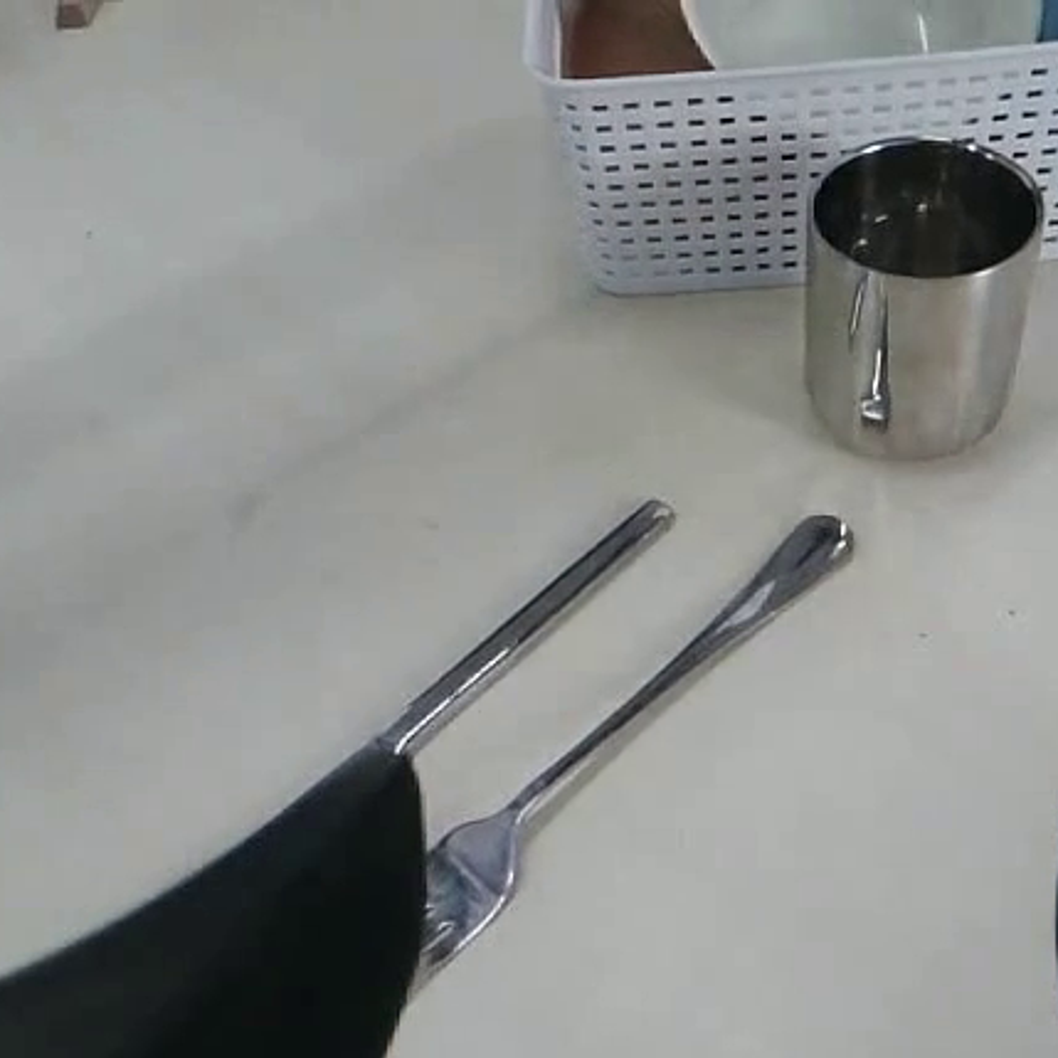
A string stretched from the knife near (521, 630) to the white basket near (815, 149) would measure 0.181 m.
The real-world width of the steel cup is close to 0.065 m.
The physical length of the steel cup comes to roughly 0.097 m.
